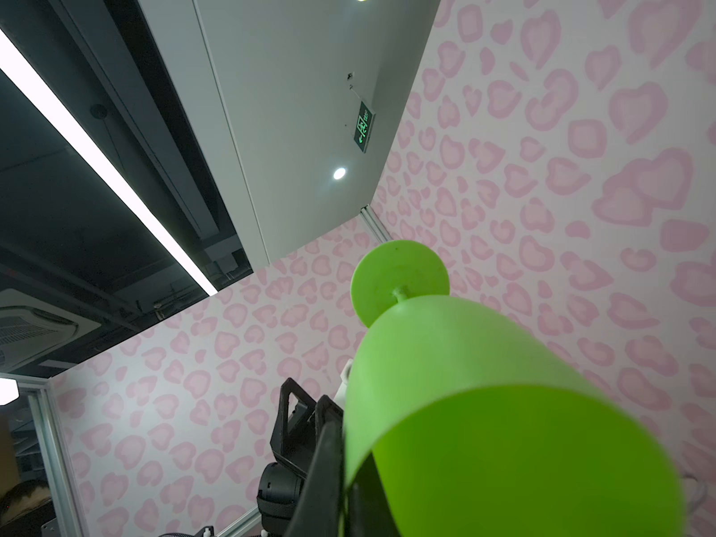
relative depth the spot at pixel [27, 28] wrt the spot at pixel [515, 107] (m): 0.97
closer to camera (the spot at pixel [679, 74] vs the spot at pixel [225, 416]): spot at pixel [679, 74]
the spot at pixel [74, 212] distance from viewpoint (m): 2.39
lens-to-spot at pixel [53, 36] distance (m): 1.57
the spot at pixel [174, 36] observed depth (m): 1.29
